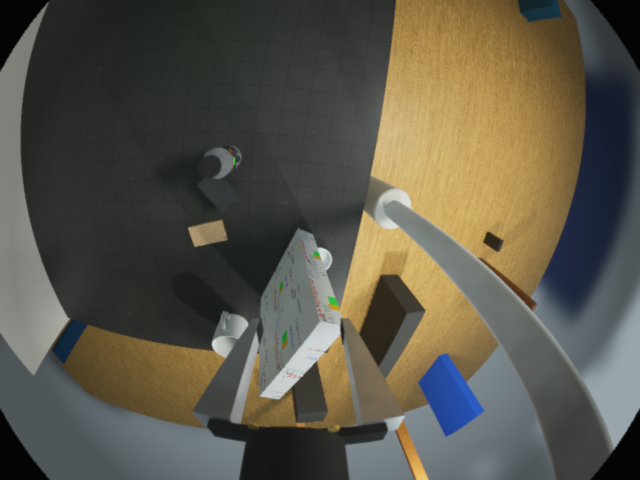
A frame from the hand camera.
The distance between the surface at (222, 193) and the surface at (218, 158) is 11 cm.
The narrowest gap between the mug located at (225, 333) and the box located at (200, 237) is 17 cm.
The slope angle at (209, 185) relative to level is 0 degrees.
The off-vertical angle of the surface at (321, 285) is 0 degrees.
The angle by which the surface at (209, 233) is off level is 0 degrees.
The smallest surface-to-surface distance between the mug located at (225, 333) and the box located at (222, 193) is 24 cm.
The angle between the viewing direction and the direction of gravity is 28 degrees.
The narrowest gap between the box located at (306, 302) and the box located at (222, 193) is 13 cm.
